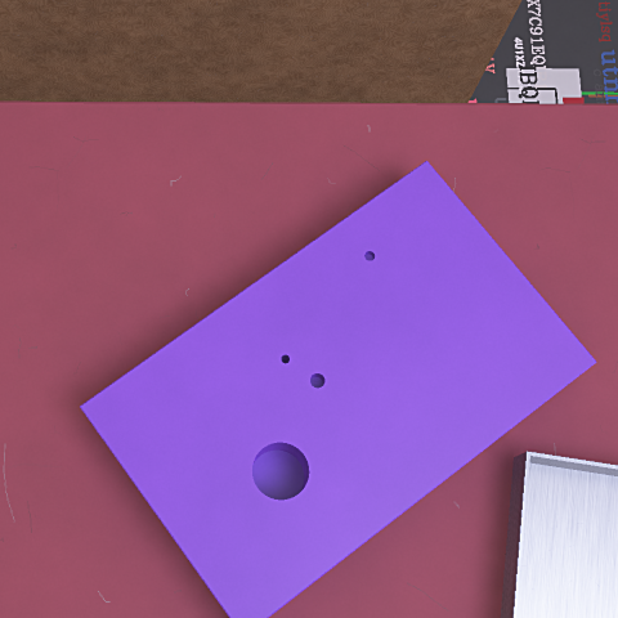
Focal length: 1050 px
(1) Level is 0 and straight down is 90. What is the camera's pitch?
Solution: 74 deg
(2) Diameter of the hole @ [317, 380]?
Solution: 0.7 centimeters
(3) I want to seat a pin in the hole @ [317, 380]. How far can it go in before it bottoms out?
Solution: 0.9 centimeters
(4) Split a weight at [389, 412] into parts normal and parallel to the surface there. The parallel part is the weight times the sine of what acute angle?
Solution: 0 deg
